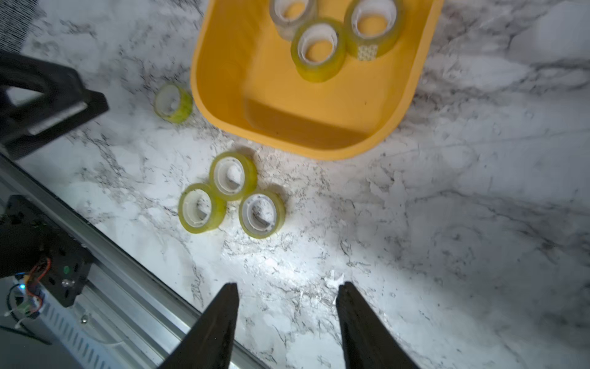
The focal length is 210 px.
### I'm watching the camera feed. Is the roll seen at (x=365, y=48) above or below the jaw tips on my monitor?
above

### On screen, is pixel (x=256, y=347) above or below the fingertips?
below

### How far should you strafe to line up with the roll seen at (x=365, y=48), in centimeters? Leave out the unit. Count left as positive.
-6.6

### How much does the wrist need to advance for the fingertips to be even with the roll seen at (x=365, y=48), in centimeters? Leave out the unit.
14.8

